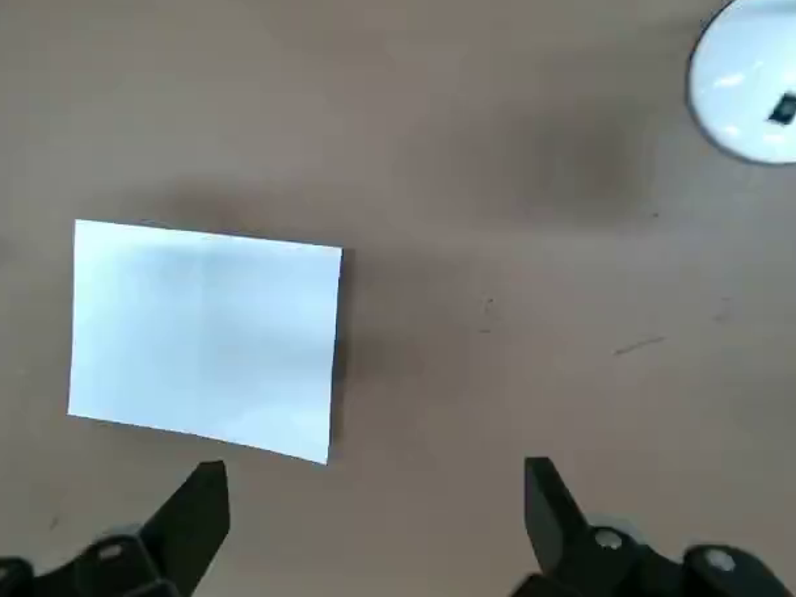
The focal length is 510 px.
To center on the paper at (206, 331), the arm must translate left.
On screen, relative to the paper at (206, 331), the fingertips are lower.
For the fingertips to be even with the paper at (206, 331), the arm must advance 348 millimeters.
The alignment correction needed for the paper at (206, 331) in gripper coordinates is 194 millimeters left and 33 millimeters down.
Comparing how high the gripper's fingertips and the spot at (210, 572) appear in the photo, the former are higher.
